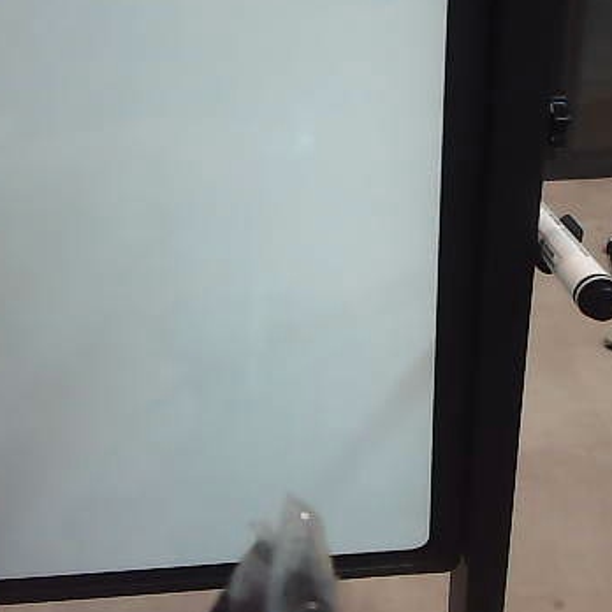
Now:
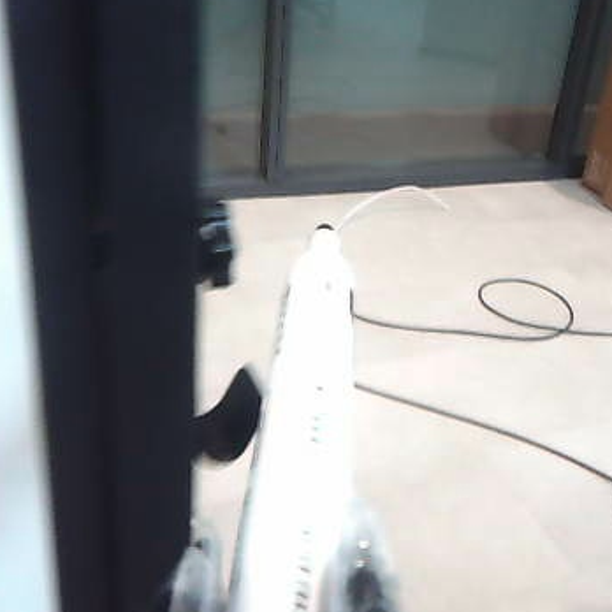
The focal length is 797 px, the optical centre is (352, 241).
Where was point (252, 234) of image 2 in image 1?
hidden
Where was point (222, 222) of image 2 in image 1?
[557, 97]
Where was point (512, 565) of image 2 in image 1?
out of view
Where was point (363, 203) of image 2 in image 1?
out of view
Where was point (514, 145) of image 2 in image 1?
out of view
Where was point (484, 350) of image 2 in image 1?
out of view
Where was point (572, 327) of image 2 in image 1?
out of view
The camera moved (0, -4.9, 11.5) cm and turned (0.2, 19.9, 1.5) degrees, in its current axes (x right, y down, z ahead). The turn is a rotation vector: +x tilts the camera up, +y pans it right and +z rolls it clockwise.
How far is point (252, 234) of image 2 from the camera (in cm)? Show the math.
Match in image 1: hidden, so can't triangulate
Estimated depth ≈ 225.9 cm
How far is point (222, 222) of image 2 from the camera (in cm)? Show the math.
Match in image 1: (557, 97)
Lens distortion: small
Without the rotation = (557, 97) rotated by (-0.2, -19.9, -1.5) degrees = (272, 102)
Parallax in y = 102 − 222 = -120 px
Pixels from centre = 102 − 241 = -139 px
Depth = (focal length × move down − pixels from centre × move ahead) ÷ parallax = (797 × (-4.9) − (-139) × 11.5) ÷ (-120) = (-3905.3 − (-1598.5)) ÷ (-120) = -2306.8 ÷ (-120) = 19.2 cm
